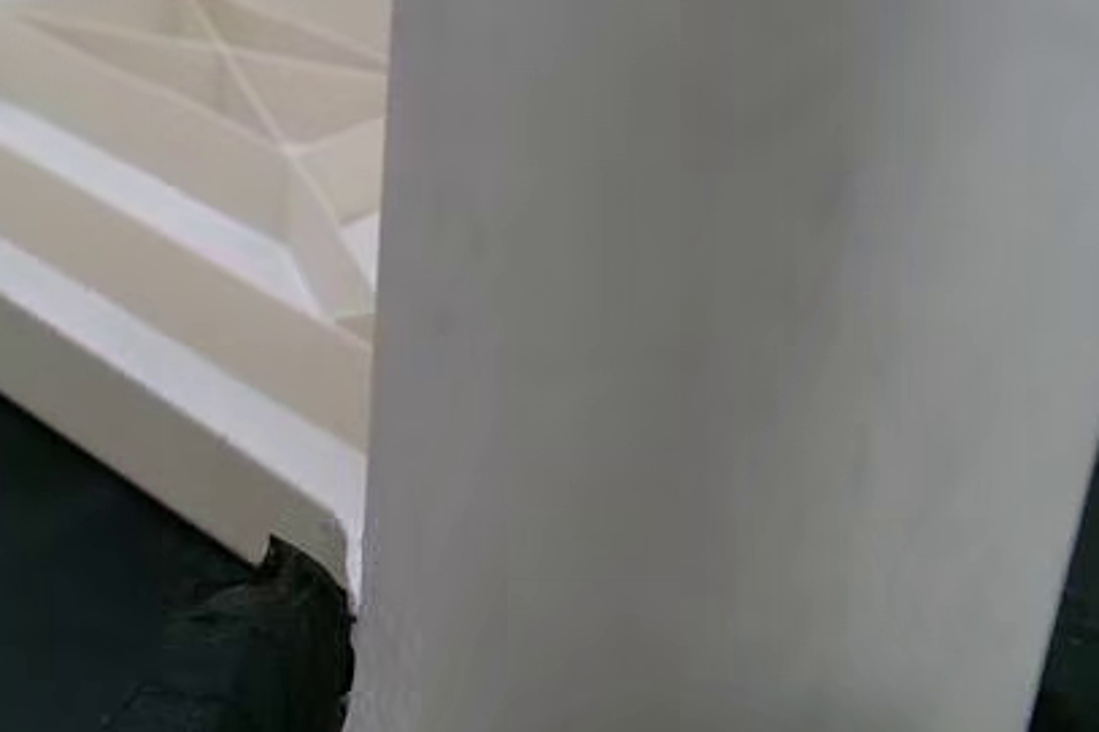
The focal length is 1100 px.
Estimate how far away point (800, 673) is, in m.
0.055
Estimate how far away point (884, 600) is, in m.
0.055
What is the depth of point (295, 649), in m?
0.079
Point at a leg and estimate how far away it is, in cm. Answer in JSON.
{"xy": [725, 506], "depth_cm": 5.5}
